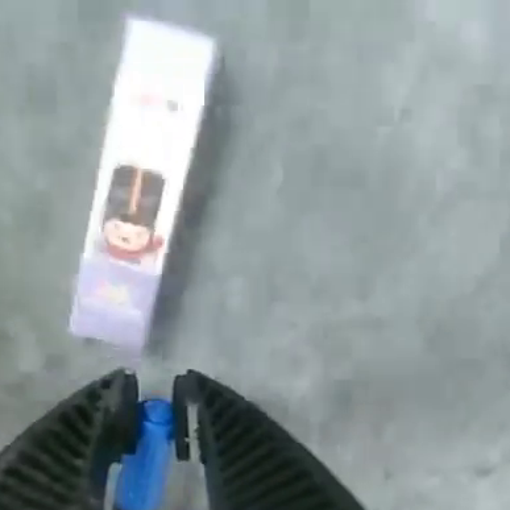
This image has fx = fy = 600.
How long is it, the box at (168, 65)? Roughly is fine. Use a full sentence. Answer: The longest visible dimension of the box at (168, 65) is 6 centimeters.
